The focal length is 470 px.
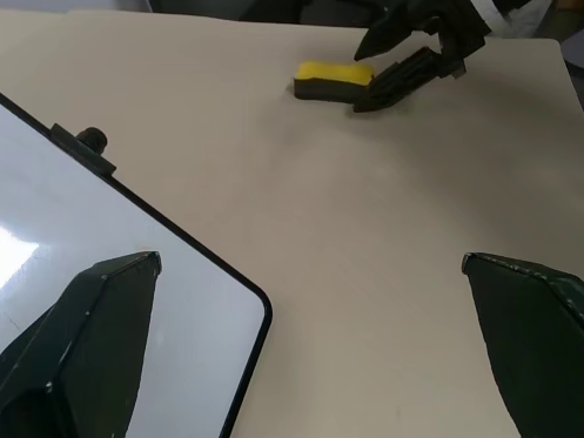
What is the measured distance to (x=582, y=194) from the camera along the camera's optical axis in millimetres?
342

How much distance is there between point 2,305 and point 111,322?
0.376 feet

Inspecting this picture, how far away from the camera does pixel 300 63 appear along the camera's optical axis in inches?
19.45

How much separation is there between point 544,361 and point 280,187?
0.281 meters

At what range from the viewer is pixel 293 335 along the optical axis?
253mm

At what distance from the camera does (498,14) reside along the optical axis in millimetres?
324

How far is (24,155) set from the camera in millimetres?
191

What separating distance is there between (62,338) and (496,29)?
357 mm

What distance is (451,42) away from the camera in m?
0.358

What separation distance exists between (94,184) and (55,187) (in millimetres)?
17

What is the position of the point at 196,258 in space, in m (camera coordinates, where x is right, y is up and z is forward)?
(-0.046, -0.020, 0.224)

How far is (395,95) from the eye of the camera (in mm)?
402

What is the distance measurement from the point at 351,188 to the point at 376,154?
0.162ft

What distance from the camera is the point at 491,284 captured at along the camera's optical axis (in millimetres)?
94

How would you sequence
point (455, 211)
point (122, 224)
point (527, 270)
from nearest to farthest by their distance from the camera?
point (527, 270), point (122, 224), point (455, 211)

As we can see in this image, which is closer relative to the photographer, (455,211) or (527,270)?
(527,270)

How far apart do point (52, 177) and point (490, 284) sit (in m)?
0.177

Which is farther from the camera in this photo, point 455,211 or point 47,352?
point 455,211

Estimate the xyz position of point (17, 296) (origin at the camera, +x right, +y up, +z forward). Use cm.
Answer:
(-10.1, -2.8, 16.4)

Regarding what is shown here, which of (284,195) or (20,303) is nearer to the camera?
(20,303)

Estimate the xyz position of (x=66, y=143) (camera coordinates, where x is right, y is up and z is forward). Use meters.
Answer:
(-0.102, 0.034, 0.205)

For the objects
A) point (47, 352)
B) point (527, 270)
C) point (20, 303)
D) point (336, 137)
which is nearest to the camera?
point (47, 352)

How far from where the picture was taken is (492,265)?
0.308ft
